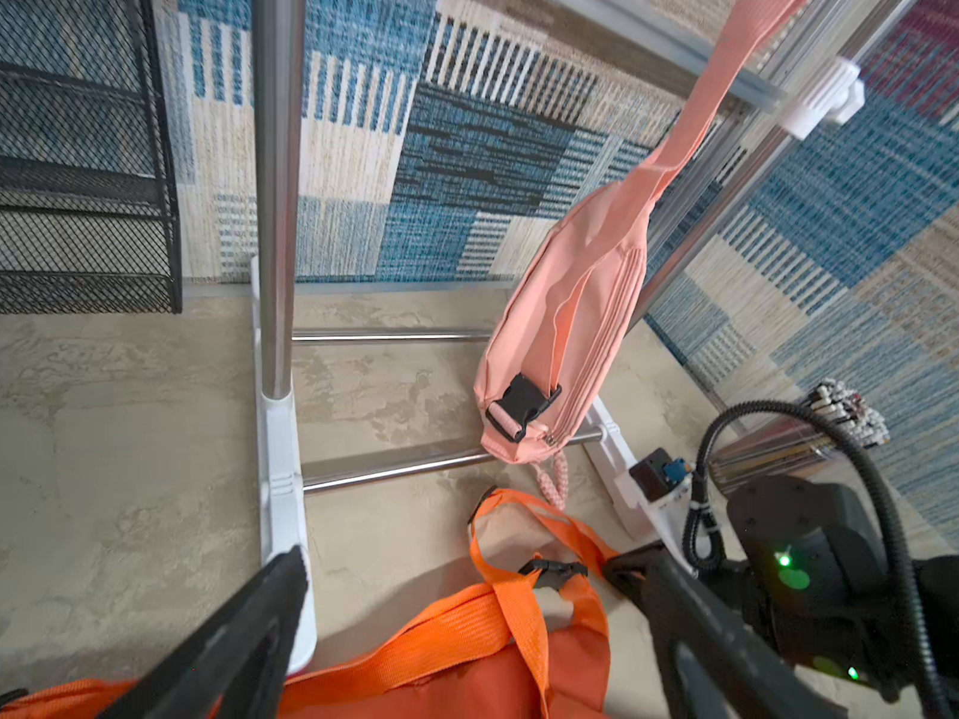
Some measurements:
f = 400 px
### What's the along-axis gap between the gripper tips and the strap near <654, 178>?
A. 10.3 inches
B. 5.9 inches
A

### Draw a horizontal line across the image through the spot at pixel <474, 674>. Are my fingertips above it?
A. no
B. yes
B

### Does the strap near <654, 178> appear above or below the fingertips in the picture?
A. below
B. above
B

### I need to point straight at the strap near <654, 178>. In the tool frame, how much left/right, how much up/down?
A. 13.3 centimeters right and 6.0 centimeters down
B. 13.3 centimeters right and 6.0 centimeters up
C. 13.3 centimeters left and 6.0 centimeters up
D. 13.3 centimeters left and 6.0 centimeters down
B

